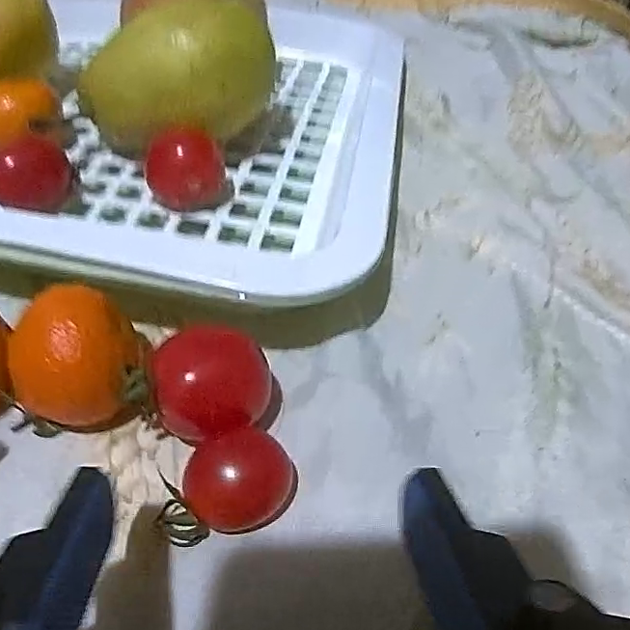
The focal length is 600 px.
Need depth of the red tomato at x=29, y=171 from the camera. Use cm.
19.9 cm

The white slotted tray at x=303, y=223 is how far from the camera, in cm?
21.8 cm

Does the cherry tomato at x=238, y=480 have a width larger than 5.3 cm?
Nope

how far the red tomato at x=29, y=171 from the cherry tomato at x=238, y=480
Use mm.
136 mm

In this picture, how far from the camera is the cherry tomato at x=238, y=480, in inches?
5.3 in

